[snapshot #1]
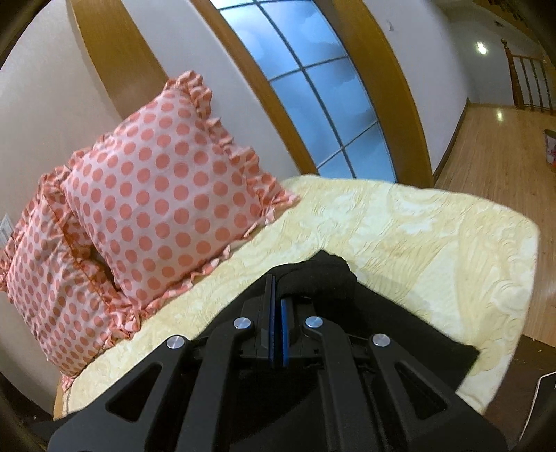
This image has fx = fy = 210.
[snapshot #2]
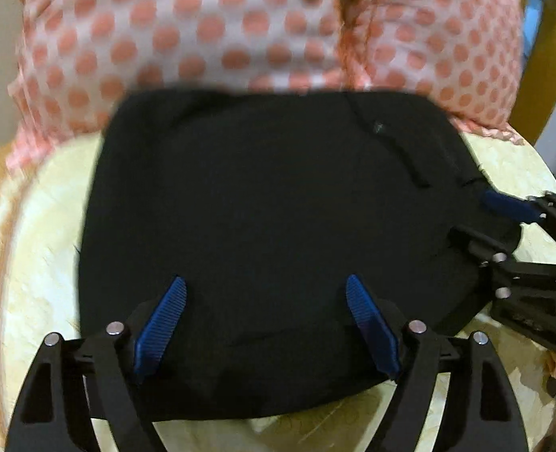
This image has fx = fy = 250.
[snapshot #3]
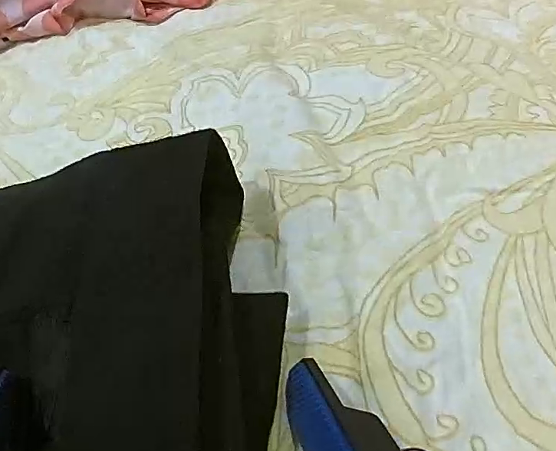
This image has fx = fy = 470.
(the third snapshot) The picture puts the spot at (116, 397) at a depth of 0.09 m.
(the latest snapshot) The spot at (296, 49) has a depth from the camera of 0.22 m.
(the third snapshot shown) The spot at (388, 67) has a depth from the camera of 0.20 m.
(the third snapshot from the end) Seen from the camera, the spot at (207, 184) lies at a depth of 0.38 m.
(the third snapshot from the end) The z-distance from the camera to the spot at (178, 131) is 0.35 m.
